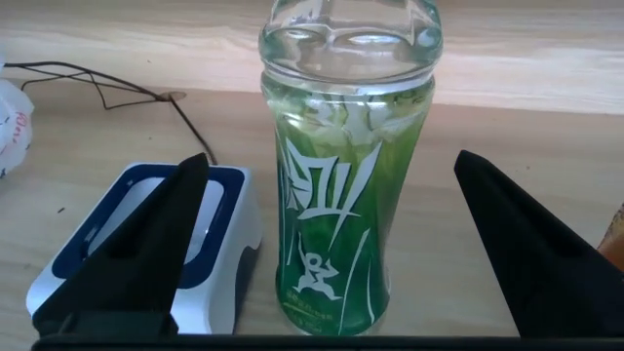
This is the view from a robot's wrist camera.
I need to know: is pixel 413,316 over 40 cm from the camera? Answer: No.
How far off is pixel 513,161 from whoever took this picture? Report lengths in centimetres. Answer: 34.8 cm.
farther from camera: pixel 301,288 or pixel 167,292? Answer: Pixel 301,288.
Which is more close to camera, pixel 505,242 or pixel 539,163? Answer: Pixel 505,242.
Where along the depth axis is pixel 281,69, counting from the camera? Report lengths in centimetres. Answer: 9.9 cm.
